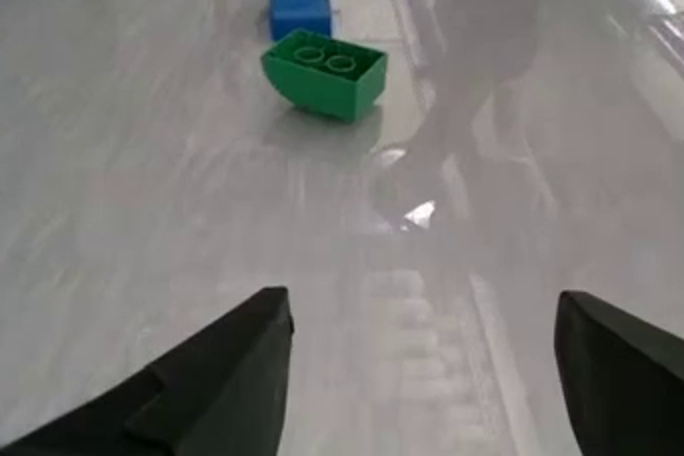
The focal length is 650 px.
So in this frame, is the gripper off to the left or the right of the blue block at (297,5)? right
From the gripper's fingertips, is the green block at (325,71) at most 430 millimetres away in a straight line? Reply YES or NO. YES
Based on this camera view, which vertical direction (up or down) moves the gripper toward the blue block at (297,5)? up
